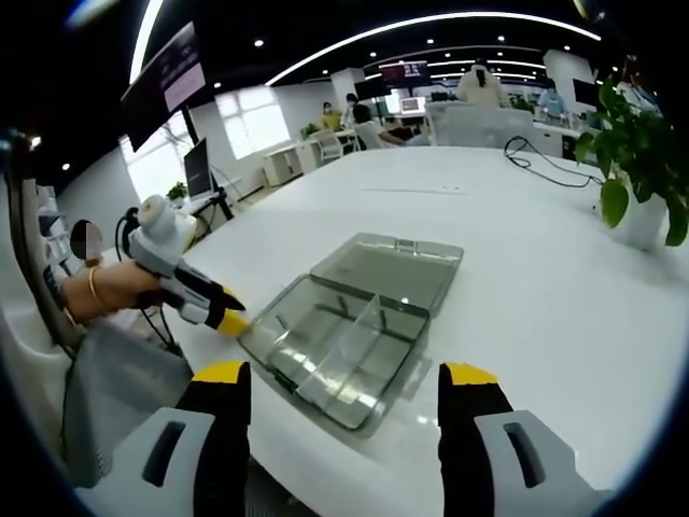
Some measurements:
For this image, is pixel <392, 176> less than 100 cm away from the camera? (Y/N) Y
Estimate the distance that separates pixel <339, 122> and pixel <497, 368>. 468 cm
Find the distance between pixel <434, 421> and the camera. 14 cm
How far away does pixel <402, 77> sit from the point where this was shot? 194 cm
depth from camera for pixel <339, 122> 385 cm
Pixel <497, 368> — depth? 16 cm
